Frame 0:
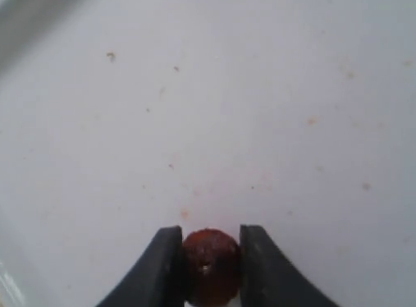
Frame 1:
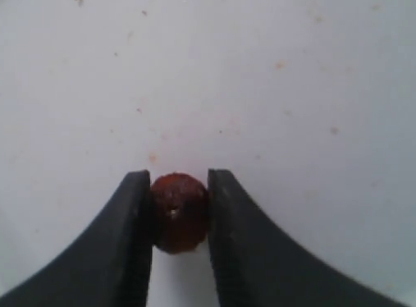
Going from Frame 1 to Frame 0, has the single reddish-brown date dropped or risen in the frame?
Dropped.
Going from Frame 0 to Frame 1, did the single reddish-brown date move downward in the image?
No.
